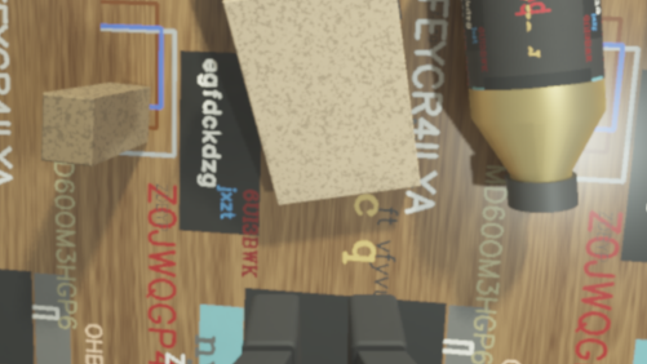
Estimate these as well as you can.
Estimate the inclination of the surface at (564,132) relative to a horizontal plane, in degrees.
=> approximately 31°
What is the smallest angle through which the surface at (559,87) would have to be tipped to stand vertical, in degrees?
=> approximately 84°
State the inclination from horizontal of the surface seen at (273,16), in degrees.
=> approximately 22°
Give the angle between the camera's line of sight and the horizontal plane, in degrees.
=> approximately 76°
